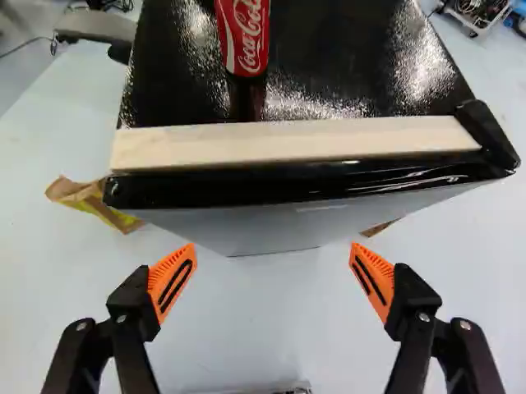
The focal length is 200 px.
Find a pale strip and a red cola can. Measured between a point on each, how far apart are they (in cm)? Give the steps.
Pale strip: at (296, 142), depth ≈ 22.6 cm
Red cola can: at (244, 37), depth ≈ 21.7 cm
Difference across the image ≈ 13.0 cm
Depth difference = 22.6 - 21.7 = 0.9 cm
Total distance = √(difference across the image² + depth difference²) = √(13.0² + 0.9²) = 13.0 cm
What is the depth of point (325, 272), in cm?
95.8
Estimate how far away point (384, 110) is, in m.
0.254
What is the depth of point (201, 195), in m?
0.220
